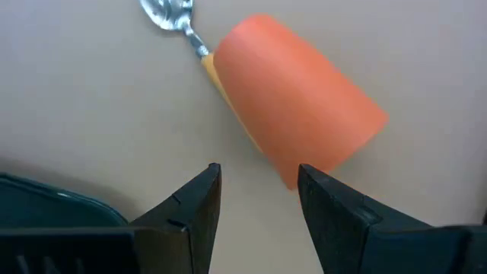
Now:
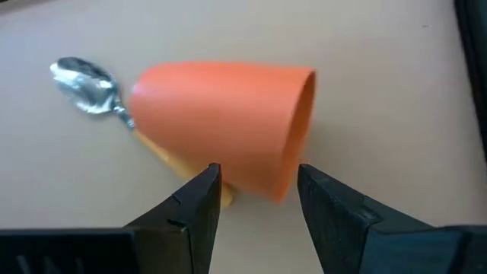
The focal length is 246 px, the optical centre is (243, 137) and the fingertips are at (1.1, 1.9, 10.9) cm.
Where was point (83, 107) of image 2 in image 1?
[156, 20]
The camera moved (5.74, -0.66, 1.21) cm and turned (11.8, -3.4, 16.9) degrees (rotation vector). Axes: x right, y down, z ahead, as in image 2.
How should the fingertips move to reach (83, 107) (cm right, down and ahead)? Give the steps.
In image 1: (156, 20)
Lens distortion: small
Corrected for the turn = (156, 20) rotated by (-11.8, 3.4, -16.9) degrees = (156, 103)
Shift in x = 156 − 83 = 73 px
Pixels from centre = 156 − 243 = -87 px
Depth = (focal length × move right − pixels from centre × move ahead) ÷ shift = (246 × 5.74 − (-87) × 1.21) ÷ 73 = (1412.04 − (-105.27)) ÷ 73 = 1517.31 ÷ 73 = 20.8 cm
Right of the camera ≈ -13.7 cm
Down from the camera ≈ -2.5 cm
Offset = (right, down, depth) − fingertips = (-13.7, -2.5, 20.8) − (1.1, 1.9, 10.9) = (-14.8, -4.4, 9.9) cm
Between the fingers? no
